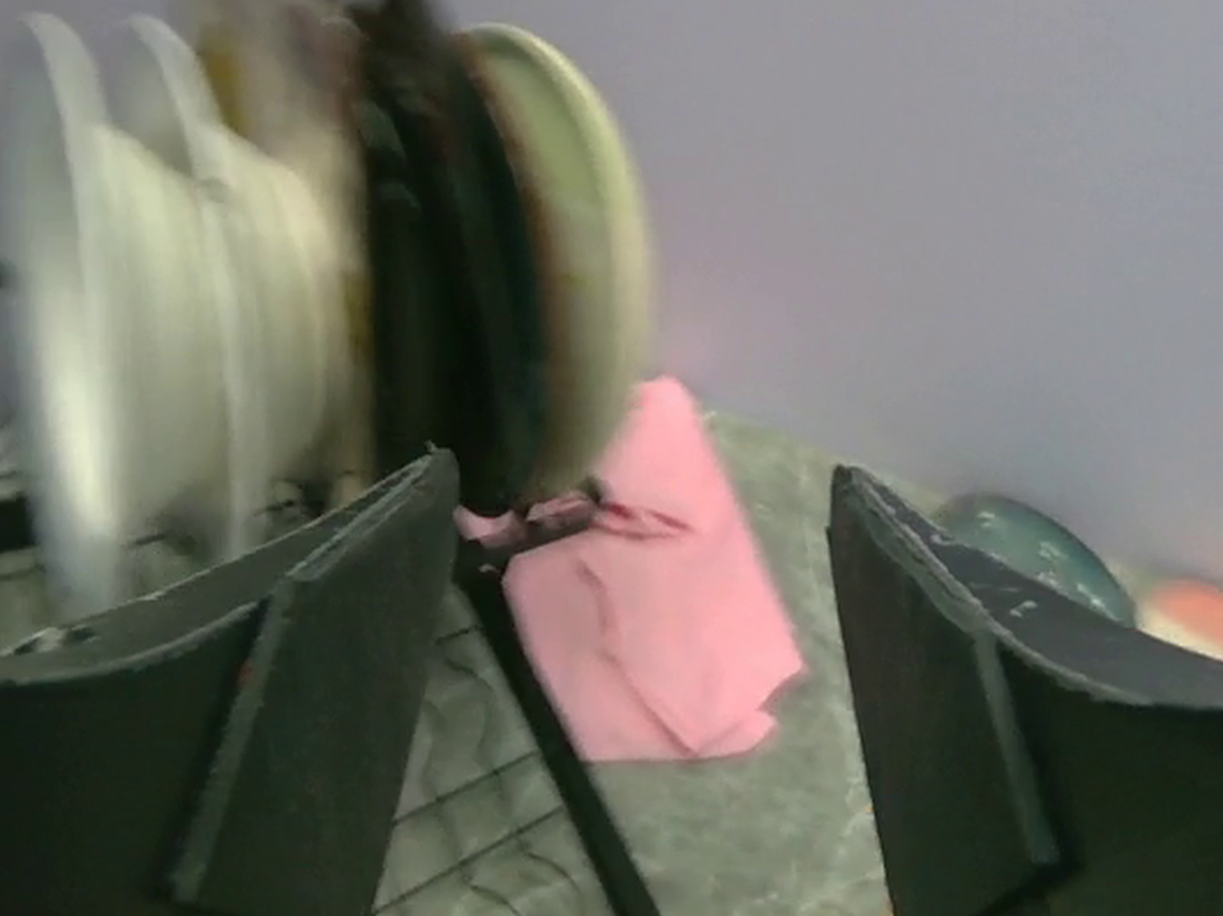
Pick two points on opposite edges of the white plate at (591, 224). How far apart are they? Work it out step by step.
Real span ≈ 16.2 cm
Edges: (546, 42), (602, 454)
Span in pixels = √((602 − 546)² + (454 − 42)²) = 416 px
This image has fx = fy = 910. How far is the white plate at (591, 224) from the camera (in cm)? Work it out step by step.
Distance = focal length × real span / span in pixels = 910 × 16.2 / 416 = 35.4 cm
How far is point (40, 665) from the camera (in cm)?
6.6
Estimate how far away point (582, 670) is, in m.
0.599
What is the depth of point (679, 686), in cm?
60.8
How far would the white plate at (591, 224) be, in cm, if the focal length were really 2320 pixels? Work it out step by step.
Distance = focal length × real span / span in pixels = 2320 × 16.2 / 416 = 90.3 cm
